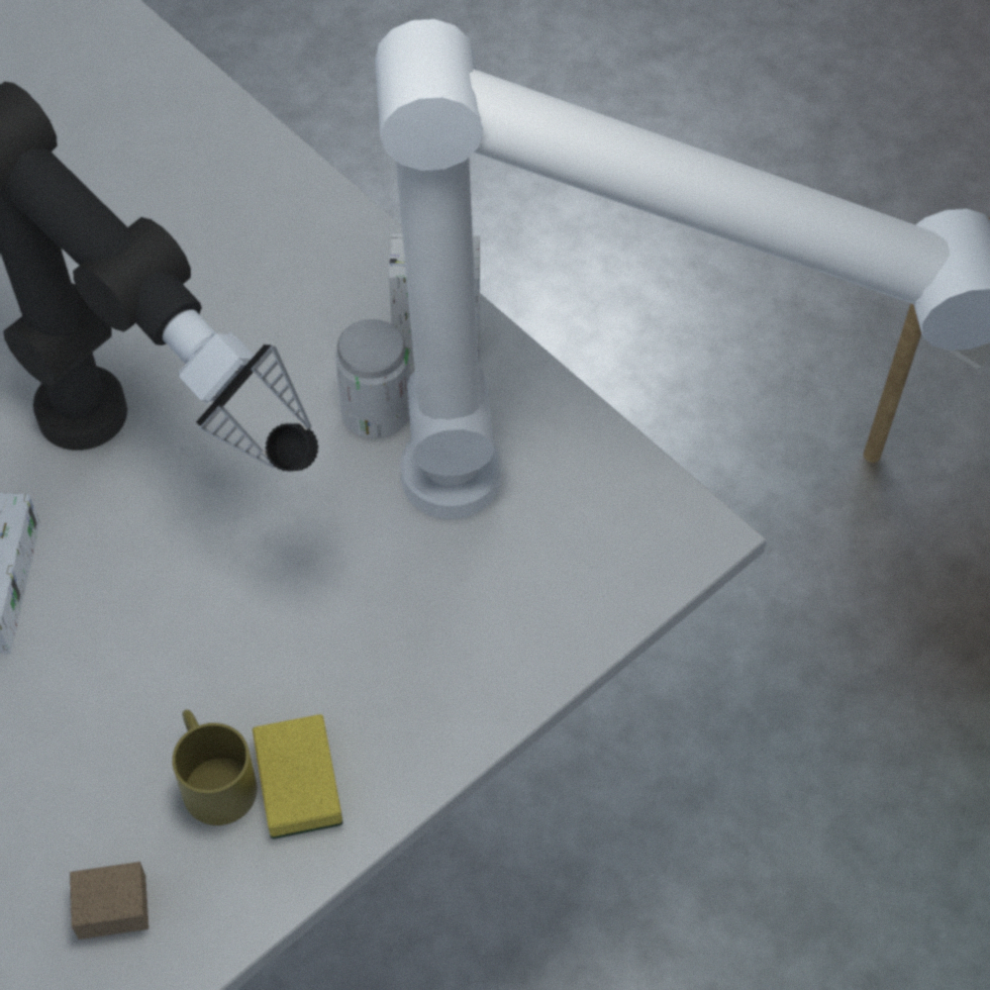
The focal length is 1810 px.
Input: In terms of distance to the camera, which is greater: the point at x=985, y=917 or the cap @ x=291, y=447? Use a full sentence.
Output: Between the point at x=985, y=917 and the cap @ x=291, y=447, the greater distance from the camera belongs to the point at x=985, y=917.
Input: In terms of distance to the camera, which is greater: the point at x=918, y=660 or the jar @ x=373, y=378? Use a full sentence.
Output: Between the point at x=918, y=660 and the jar @ x=373, y=378, the greater distance from the camera belongs to the point at x=918, y=660.
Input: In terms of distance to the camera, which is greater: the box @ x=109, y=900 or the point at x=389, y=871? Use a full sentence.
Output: Between the box @ x=109, y=900 and the point at x=389, y=871, the greater distance from the camera belongs to the point at x=389, y=871.
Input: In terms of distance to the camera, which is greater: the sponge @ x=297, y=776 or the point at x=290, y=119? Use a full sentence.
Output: Between the sponge @ x=297, y=776 and the point at x=290, y=119, the greater distance from the camera belongs to the point at x=290, y=119.
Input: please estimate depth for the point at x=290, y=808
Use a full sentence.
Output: The point at x=290, y=808 lies at roughly 1.78m from the camera.
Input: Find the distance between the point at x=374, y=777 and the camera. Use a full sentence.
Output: The distance between the lens and the point at x=374, y=777 is 1.84m.
